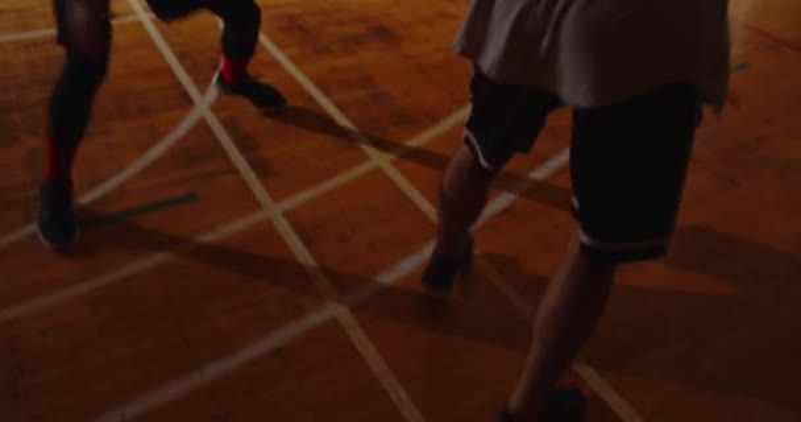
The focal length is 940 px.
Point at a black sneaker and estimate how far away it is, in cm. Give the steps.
Pixel: (253, 92)
Edge pixels: (215, 78), (286, 104)
Apparent size = √((286 − 215)² + (104 − 78)²) = 76 px
Physical size ≈ 27.0 cm
Depth = focal length × physical size / apparent size = 940 × 27.0 / 76 = 333.9 cm
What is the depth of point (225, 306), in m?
2.605
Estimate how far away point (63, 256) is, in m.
2.732
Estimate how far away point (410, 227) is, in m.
2.886
